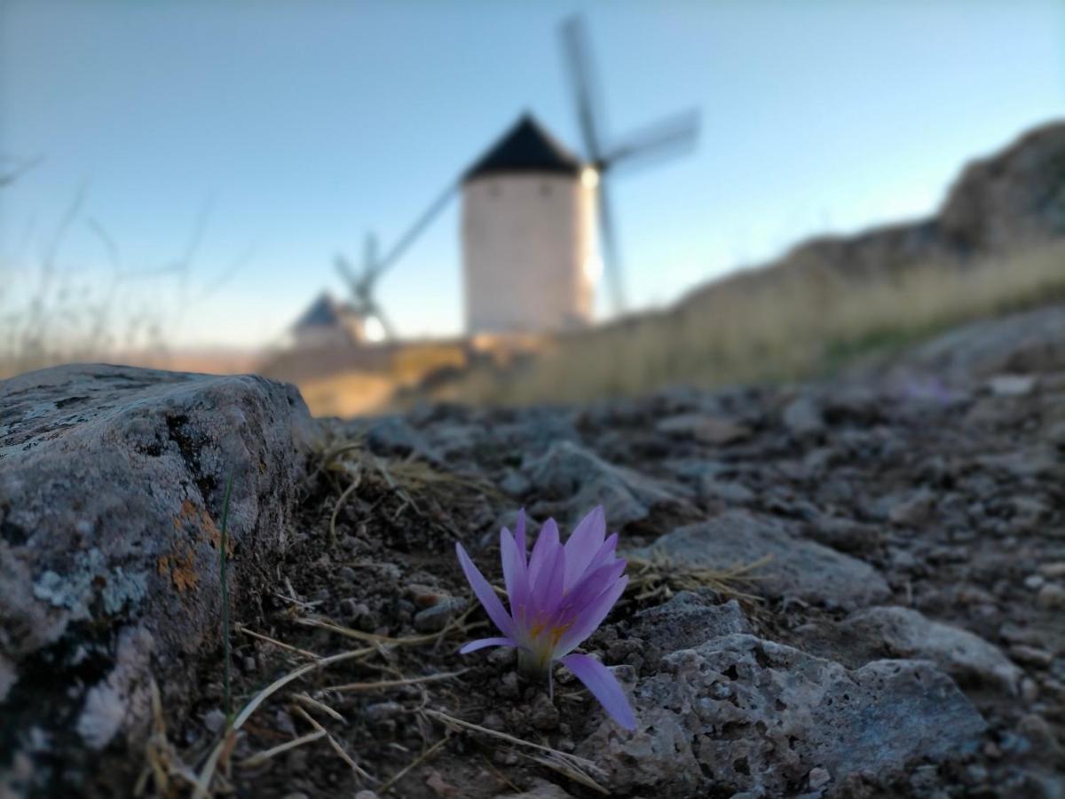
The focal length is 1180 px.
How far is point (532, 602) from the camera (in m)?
0.496
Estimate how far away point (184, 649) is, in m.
0.453
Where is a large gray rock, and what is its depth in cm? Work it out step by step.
Position in the image: (778, 557)
Opposite edges: (635, 550), (889, 591)
Apparent span = √((889 − 635)² + (591 − 550)²) = 257 px
Actual span ≈ 14.2 cm
Depth = focal length × actual span ÷ apparent span = 1180 × 14.2 ÷ 257 = 65.2 cm
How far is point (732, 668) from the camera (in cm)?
52.6
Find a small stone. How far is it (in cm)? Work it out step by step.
Position in the image: (703, 428)
Opposite edges: (656, 424), (750, 433)
Apparent span = √((750 − 656)² + (433 − 424)²) = 94 px
Actual span ≈ 7.9 cm
Depth = focal length × actual span ÷ apparent span = 1180 × 7.9 ÷ 94 = 99.2 cm
